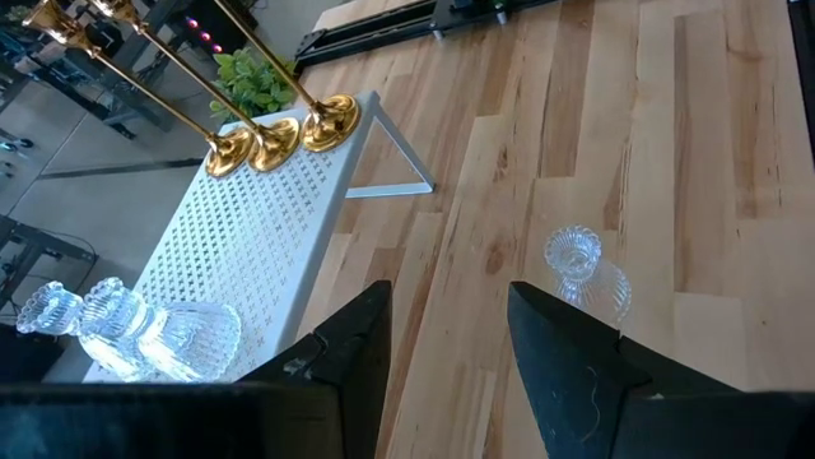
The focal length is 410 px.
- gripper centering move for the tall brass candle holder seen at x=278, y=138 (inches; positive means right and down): (-5.7, -0.1)
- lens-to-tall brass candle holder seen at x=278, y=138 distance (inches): 16.4
